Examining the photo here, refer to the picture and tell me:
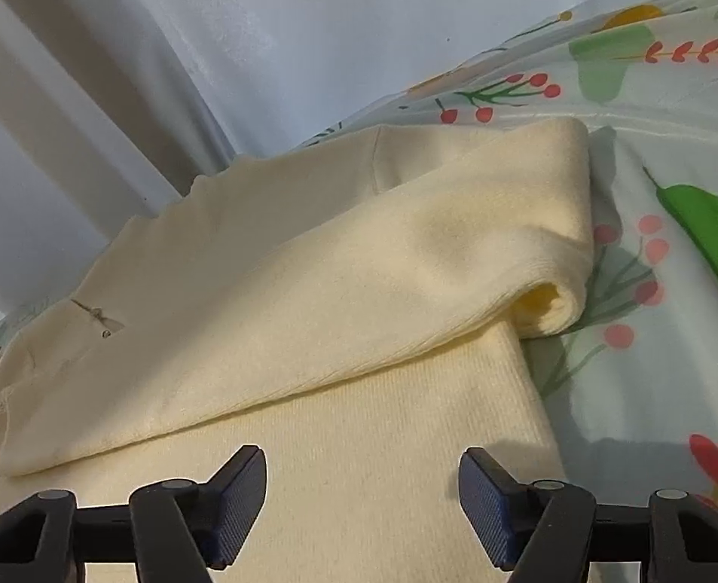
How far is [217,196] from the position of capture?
0.40m

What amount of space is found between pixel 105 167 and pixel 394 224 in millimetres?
314

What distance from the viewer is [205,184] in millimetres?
411

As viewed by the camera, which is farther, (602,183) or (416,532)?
(602,183)

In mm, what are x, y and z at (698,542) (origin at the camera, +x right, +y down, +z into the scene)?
(54, 39, 70)

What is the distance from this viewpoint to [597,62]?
0.985 ft

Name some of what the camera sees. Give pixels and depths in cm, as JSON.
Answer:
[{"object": "cuff", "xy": [556, 299], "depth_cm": 19.9}, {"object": "pale yellow garment", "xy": [322, 299], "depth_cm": 27.3}]

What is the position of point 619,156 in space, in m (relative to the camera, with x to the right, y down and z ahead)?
(0.125, -0.067, 0.245)

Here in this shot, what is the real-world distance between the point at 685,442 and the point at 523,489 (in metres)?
0.09

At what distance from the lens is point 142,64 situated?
0.41 metres

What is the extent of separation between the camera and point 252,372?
0.26 metres

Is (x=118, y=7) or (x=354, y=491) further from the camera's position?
(x=118, y=7)

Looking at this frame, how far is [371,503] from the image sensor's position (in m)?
0.19

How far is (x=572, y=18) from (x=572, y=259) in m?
0.29

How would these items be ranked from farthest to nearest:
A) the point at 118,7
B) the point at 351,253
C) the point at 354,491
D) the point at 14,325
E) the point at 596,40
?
1. the point at 14,325
2. the point at 118,7
3. the point at 596,40
4. the point at 351,253
5. the point at 354,491

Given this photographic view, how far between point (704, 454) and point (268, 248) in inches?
10.12

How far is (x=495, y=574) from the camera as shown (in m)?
0.15

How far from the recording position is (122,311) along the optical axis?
375 mm
